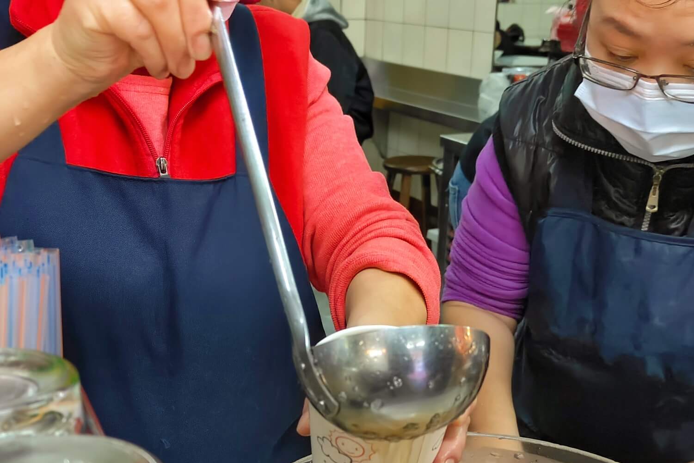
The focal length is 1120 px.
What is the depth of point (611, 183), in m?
1.108
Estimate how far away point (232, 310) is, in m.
0.906
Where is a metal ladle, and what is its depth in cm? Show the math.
Pixel: (359, 359)
Endpoints: (212, 3), (428, 431)
Apparent size = √((428 − 212)² + (431 − 3)²) = 479 px
True size ≈ 28.3 cm
Depth = focal length × true size ÷ apparent size = 1120 × 28.3 ÷ 479 = 66.2 cm
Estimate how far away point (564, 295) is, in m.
1.151
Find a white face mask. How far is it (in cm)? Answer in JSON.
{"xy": [666, 114], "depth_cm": 100.3}
